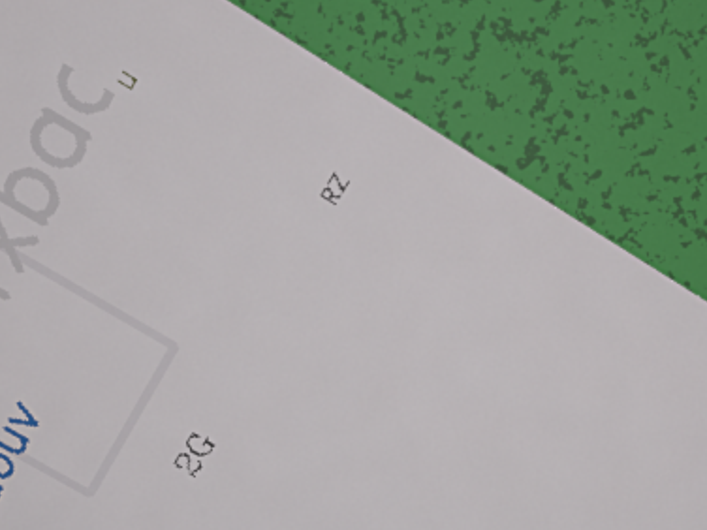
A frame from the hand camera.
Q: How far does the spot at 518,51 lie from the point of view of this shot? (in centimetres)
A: Close to 14.6 centimetres.
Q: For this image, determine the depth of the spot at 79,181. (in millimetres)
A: Close to 159 millimetres.
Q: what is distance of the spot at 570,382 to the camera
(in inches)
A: 6.3 inches.
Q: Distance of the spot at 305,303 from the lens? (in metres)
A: It's 0.161 metres away.
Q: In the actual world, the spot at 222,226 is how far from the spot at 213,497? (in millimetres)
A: Looks like 54 millimetres.
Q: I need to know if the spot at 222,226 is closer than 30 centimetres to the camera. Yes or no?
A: yes
